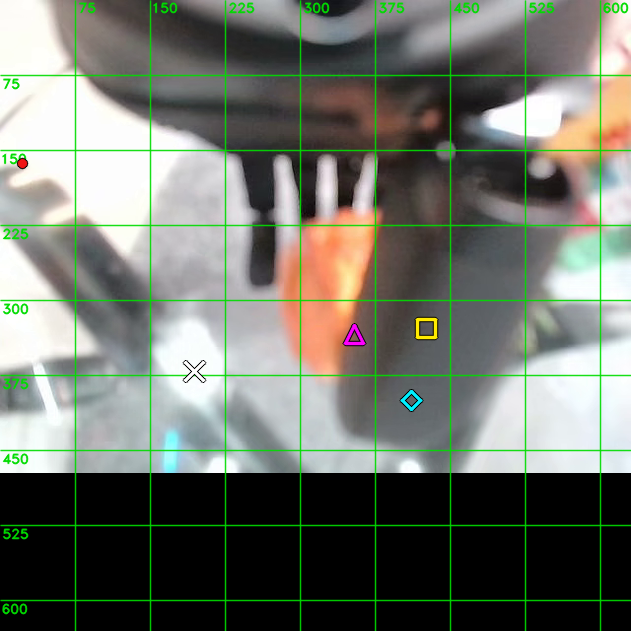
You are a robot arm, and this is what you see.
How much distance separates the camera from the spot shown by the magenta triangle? about 77 mm
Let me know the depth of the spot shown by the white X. about 165 mm
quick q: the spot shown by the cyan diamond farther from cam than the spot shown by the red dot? nope
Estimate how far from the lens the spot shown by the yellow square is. about 60 mm
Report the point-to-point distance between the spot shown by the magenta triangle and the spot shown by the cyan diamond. about 20 mm
